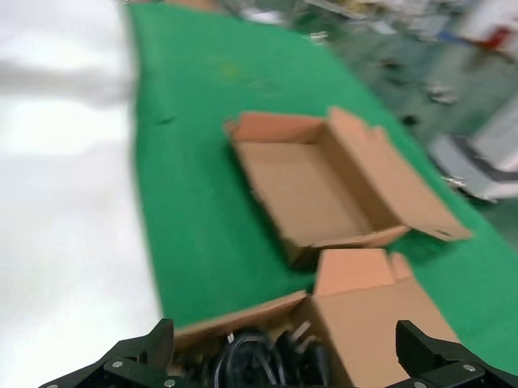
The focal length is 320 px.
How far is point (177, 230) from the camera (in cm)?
38.1
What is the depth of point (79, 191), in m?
0.372
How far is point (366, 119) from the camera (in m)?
0.768
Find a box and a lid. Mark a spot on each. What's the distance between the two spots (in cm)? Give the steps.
Box: pixel (333, 185), depth: about 54.8 cm
Lid: pixel (403, 190), depth: about 57.6 cm
Offset in the image plane: about 13.4 cm
Depth offset = 57.6 - 54.8 = 2.8 cm
Distance = sqrt(offset in the image plane^2 + depth offset^2) = sqrt(13.4^2 + 2.8^2) = 13.7 cm
